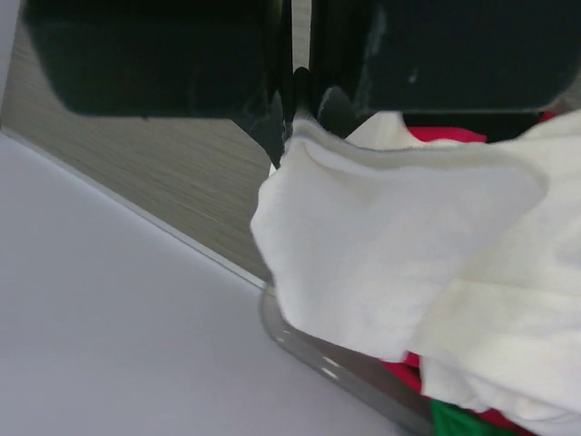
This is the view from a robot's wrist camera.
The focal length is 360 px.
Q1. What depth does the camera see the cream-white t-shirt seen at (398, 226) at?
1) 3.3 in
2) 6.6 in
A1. 2)

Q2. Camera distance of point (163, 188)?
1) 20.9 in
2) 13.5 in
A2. 1)

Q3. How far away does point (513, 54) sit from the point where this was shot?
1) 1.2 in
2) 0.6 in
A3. 1)

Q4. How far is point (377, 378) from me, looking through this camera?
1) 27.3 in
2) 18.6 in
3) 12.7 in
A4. 3)

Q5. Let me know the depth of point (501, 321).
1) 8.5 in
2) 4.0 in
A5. 1)

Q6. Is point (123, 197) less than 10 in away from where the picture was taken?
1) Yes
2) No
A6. 2)

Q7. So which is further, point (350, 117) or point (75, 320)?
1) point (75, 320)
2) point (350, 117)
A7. 1)

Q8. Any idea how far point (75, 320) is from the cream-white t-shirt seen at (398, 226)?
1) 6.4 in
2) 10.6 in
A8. 2)

